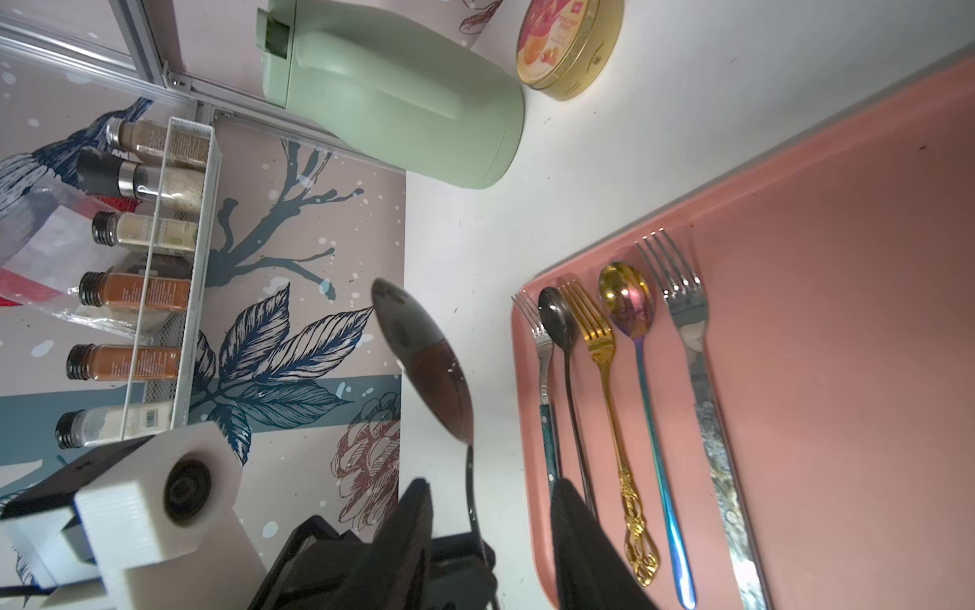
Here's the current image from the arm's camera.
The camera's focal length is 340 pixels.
If someone accidentally deleted half the image and the part of the tray @ (827, 242) survived, which half went, right or left?
Answer: left
Going to the gold fork @ (597, 333) and then back again, does the gripper move leftward first, in the camera's view?
Answer: no
